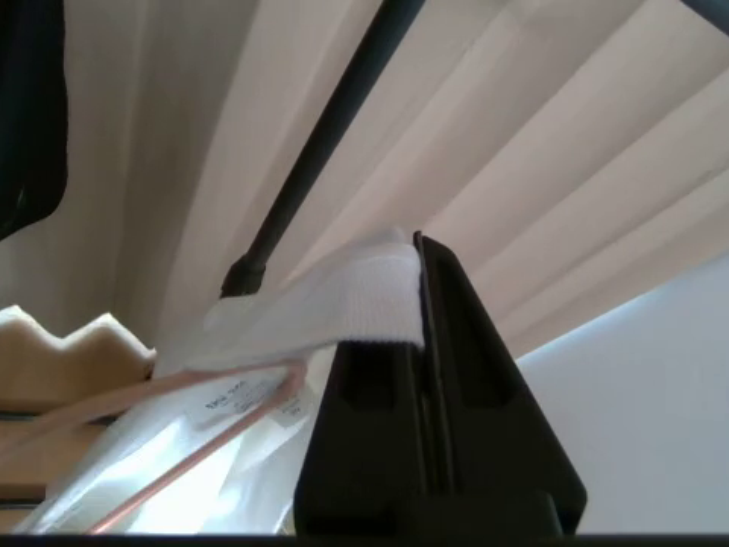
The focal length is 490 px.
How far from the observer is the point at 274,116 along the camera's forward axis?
2.257ft

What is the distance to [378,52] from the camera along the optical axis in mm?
284

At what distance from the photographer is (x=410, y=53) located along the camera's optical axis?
59.9 cm

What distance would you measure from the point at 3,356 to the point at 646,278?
4.637 feet

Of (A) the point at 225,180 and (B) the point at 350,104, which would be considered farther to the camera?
(A) the point at 225,180

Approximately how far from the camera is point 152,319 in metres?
1.132

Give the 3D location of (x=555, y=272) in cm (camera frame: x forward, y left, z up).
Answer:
(102.7, -39.9, 0.1)

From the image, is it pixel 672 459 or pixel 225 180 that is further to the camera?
pixel 672 459

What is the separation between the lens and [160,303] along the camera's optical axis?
106.5 centimetres

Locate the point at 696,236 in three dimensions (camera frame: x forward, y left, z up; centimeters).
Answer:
(91.0, -62.3, 7.0)

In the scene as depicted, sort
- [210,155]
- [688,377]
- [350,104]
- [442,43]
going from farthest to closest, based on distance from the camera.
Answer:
[688,377] → [210,155] → [442,43] → [350,104]

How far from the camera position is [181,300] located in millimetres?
1098

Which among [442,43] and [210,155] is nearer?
[442,43]

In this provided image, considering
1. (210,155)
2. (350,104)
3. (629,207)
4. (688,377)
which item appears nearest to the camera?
(350,104)

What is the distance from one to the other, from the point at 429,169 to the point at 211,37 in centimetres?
36.0

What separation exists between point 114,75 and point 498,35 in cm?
49.3

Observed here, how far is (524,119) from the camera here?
687 mm

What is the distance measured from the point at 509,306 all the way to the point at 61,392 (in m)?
1.043

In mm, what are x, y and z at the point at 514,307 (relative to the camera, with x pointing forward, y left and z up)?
(1164, -355, -82)

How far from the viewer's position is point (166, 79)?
0.644m

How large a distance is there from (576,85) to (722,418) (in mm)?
738

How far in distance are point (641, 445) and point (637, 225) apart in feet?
1.714

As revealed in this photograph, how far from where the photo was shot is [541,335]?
1.304 metres
